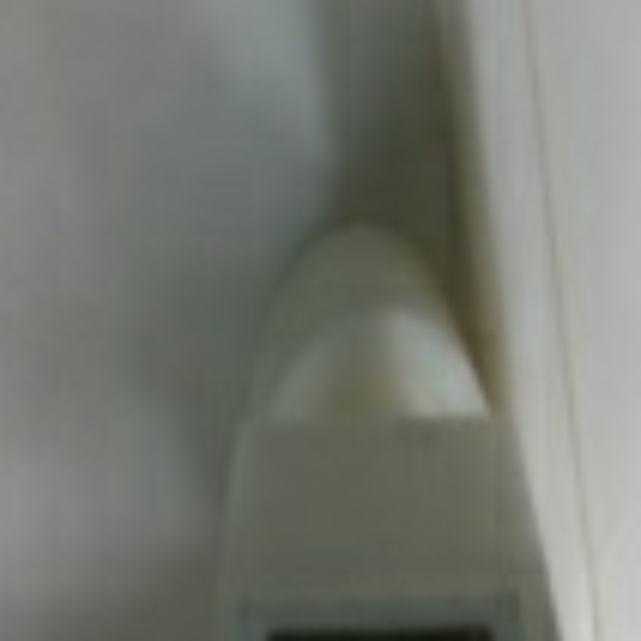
**The spot at pixel x=166, y=408 is less than 6 cm from camera, true?**
no

**the depth at the spot at pixel x=365, y=390? Measure in cm. No need to be exact.**
12

**How far into the scene is the spot at pixel x=571, y=390, counting from the camera? Measure in cm. No need to be exact.**
12

**Compute the depth of the spot at pixel x=57, y=438 in camera coordinates. Measure in cm. No need to be exact.**
14

**am i right that the spot at pixel x=75, y=420 is further from camera than the spot at pixel x=565, y=299**
yes

**Depth of the spot at pixel x=408, y=123 from the viewer? Measure in cm. No need to be exact.**
14

